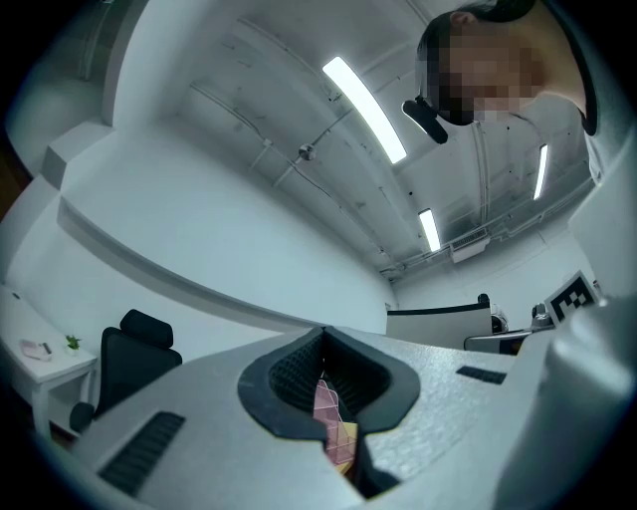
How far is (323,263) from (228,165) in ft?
5.874

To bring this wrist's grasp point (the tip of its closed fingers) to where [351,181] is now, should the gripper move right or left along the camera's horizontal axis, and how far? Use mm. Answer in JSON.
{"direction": "right", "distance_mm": 496}

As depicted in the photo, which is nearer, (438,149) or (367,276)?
(438,149)

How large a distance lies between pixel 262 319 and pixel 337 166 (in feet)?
7.175

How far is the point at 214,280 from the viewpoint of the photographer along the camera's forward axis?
0.995 m

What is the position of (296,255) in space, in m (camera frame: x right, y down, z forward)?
(-0.286, 0.022, 1.790)

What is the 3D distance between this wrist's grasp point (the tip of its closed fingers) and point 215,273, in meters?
1.226

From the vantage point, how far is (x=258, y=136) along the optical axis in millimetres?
1447

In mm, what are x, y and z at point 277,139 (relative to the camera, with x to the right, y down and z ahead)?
(-565, -1510, 1676)

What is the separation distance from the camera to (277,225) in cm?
175.2

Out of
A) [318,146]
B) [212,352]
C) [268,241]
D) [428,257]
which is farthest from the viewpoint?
[428,257]

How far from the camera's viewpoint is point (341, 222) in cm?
260.2

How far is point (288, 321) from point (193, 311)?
35.16 inches

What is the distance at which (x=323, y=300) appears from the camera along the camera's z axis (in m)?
1.821

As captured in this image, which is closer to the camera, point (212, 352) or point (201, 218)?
point (212, 352)

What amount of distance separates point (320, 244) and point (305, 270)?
0.628 metres

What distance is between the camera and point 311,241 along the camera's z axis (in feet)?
7.006

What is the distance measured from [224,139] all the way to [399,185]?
2.539 m

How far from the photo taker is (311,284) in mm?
1771

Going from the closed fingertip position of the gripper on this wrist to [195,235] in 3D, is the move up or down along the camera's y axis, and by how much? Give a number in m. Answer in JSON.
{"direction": "up", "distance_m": 0.198}

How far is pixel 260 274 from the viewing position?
132.4 centimetres

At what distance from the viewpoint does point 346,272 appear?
2.531 metres

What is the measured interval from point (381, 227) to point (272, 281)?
2.471 metres

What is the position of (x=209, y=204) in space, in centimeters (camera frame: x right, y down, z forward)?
(-102.3, -45.5, 117.6)

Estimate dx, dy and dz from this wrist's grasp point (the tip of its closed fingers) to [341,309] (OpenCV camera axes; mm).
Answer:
(299, 725, 1903)

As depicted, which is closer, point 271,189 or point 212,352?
point 212,352

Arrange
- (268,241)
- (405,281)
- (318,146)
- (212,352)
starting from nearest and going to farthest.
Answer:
(212,352) → (268,241) → (318,146) → (405,281)
